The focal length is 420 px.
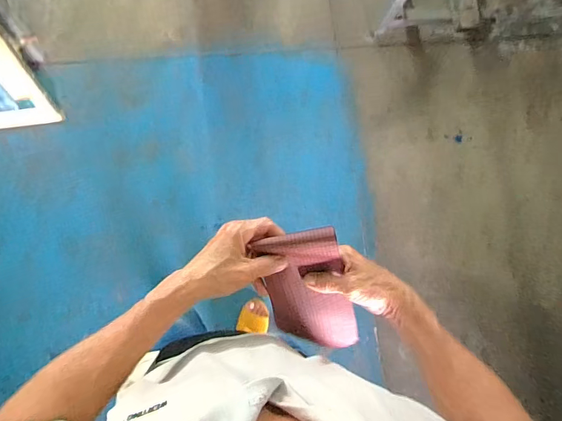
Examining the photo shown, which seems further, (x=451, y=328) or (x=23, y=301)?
(x=451, y=328)

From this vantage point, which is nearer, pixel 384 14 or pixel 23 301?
pixel 23 301

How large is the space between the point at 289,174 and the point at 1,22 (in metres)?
0.864

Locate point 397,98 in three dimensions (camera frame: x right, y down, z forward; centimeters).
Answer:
(41.4, -39.7, 147.6)

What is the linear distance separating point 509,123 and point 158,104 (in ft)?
3.993

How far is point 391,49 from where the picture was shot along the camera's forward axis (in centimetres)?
144.5

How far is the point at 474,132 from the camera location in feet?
4.869

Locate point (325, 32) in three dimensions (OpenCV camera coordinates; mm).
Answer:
(153, -614, 1431)

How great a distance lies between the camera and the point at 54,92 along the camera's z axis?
1.270 m

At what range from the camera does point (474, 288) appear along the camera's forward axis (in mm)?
1409

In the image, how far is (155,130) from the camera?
1341 millimetres

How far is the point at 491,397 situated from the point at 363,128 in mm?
1058

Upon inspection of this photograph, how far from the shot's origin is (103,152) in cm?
131.7

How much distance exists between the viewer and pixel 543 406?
138.6 cm

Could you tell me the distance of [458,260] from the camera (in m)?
1.405

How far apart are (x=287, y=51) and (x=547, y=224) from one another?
3.591ft

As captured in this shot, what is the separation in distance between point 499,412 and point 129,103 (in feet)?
4.187

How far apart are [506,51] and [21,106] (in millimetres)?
1597

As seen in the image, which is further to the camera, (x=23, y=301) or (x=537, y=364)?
(x=537, y=364)

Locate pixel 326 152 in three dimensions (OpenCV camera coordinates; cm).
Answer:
(15.2, -19.7, 139.8)

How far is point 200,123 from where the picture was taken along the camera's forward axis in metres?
1.351
